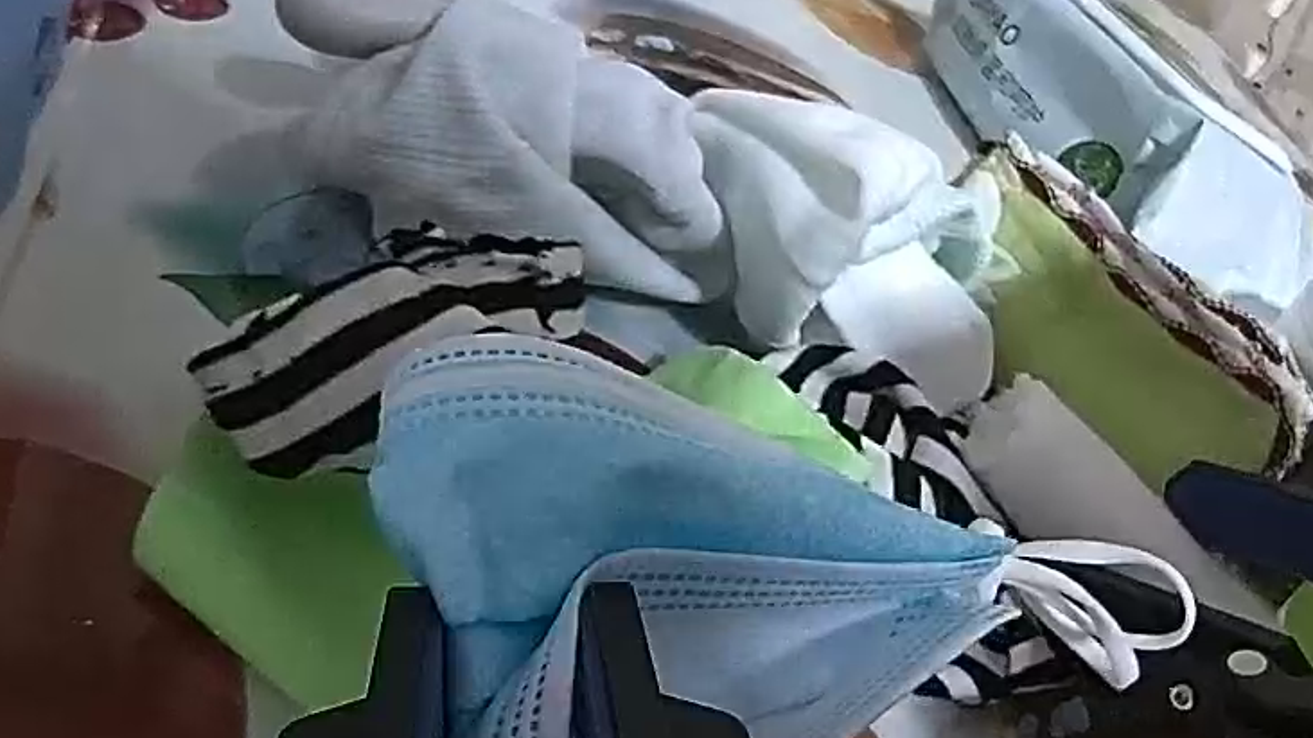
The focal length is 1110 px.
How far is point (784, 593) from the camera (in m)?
0.129
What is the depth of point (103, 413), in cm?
17.6
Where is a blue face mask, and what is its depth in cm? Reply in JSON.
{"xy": [525, 478], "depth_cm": 12.0}
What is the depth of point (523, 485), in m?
0.120
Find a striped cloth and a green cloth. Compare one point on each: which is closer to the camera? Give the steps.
Striped cloth: at (297, 381), depth: about 14.9 cm
Green cloth: at (1064, 333), depth: about 23.6 cm
Comparison: 14.9 < 23.6
Answer: striped cloth
